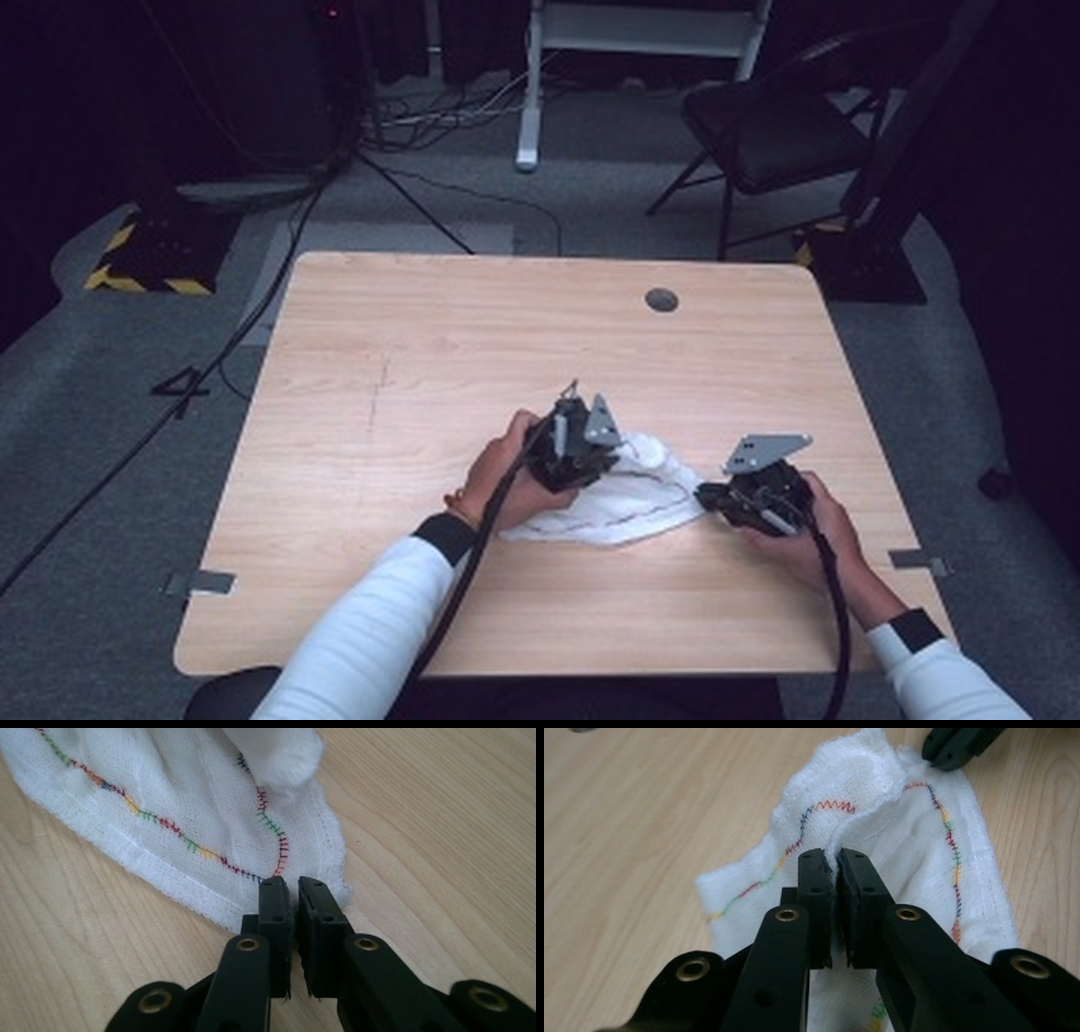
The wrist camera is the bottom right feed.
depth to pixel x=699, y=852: 18 cm
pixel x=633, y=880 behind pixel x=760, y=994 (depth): 13 cm
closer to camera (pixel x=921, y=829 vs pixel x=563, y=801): Pixel x=921, y=829
